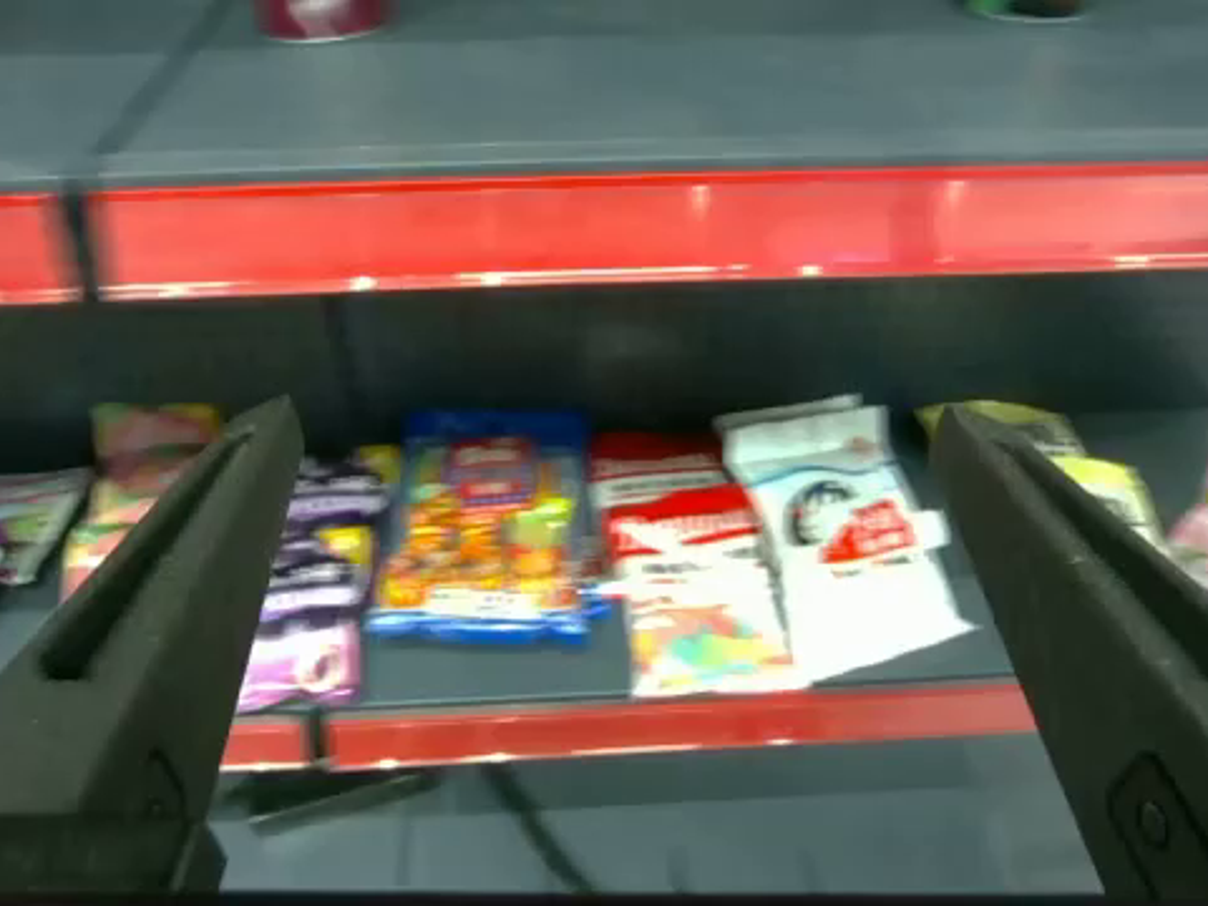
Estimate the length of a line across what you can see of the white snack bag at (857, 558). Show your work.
Physical span ≈ 22.5 cm
Endpoints: (805, 407), (892, 657)
Span in pixels = √((892 − 805)² + (657 − 407)²) = 265 px
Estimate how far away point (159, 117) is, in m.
0.350
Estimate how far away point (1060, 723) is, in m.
0.097
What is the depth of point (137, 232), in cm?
30.9
